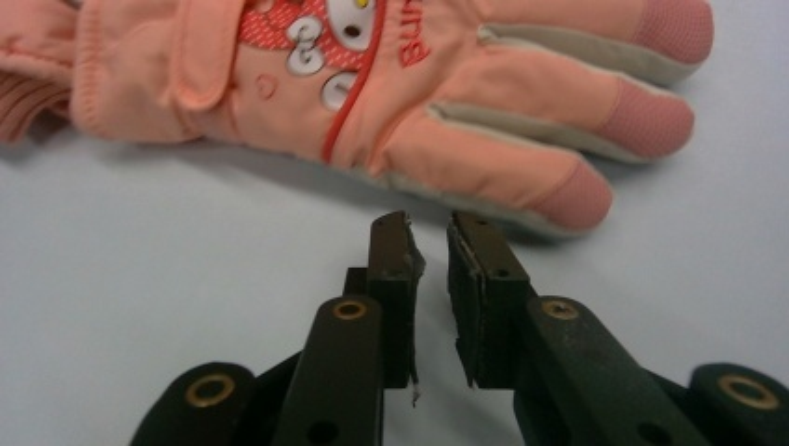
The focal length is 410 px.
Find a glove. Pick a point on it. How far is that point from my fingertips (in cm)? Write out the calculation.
Where the fingertips would meet: pixel (425, 246), depth ≈ 11.2 cm
Glove: pixel (445, 97), depth ≈ 12.1 cm
Ahead = object depth - fingertip depth = 12.1 - 11.2 = 0.9 cm
Right of the fingertips ≈ 0.7 cm
Down from the fingertips ≈ -4.4 cm
Distance = √(ahead² + right² + down²) = √(0.9² + 0.7² + (-4.4)²) = 4.5 cm
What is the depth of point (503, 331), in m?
0.075
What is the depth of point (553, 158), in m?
0.110
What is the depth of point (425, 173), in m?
0.116
